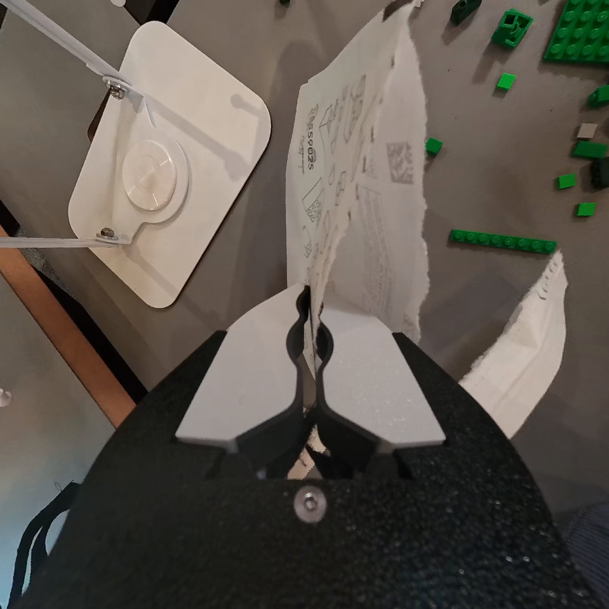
Query: In this picture, how far from the camera is the spot at pixel (552, 421) in cm? Leave out the unit.
Result: 20.7
Query: Would you say the spot at pixel (377, 223) or the spot at pixel (28, 10) is farther from the camera?
Result: spot at pixel (28, 10)
Query: Looking at this photo, is the spot at pixel (17, 395) farther from the camera than the spot at pixel (577, 254)?
Result: Yes.
Query: How far do you reckon the spot at pixel (28, 10) is from the spot at pixel (31, 198) in cm? Leave out the unit.
Result: 23.6
Query: Let me check the distance from the spot at pixel (17, 395) to the spot at pixel (552, 421). Report lengths in cm. Leave out the unit.
Result: 53.0
